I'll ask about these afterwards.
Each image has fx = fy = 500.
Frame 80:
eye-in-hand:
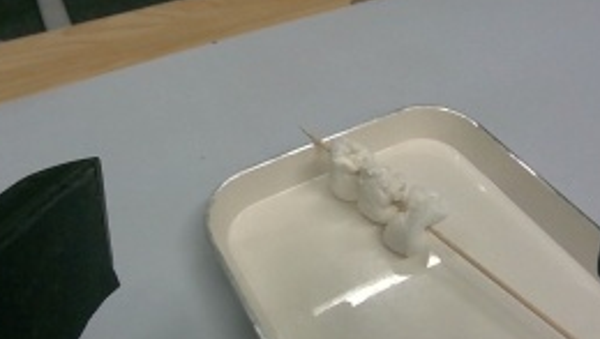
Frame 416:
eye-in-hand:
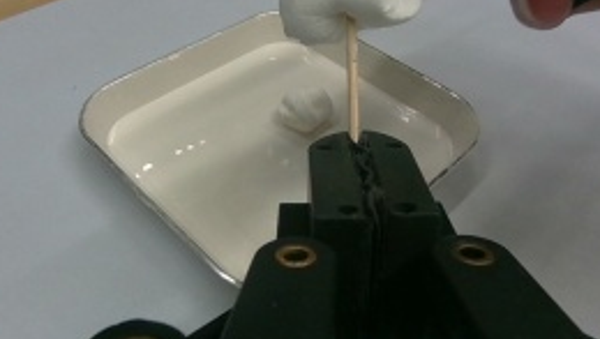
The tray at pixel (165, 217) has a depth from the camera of 19.7 cm.
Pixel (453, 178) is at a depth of 23.8 cm.
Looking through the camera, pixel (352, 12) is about 9.5 cm away.
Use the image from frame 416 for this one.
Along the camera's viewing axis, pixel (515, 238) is 21.6 cm out.
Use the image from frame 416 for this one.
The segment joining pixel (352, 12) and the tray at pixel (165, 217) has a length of 12.9 cm.
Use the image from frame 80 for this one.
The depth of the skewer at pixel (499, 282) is 20.8 cm.
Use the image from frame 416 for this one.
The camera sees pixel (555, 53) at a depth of 31.1 cm.
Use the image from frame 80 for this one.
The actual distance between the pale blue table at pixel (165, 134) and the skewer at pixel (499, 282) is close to 18.2 cm.
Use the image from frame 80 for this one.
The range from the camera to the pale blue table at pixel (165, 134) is 27.4 cm.
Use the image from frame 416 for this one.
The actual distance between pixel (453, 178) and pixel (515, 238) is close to 4.0 cm.
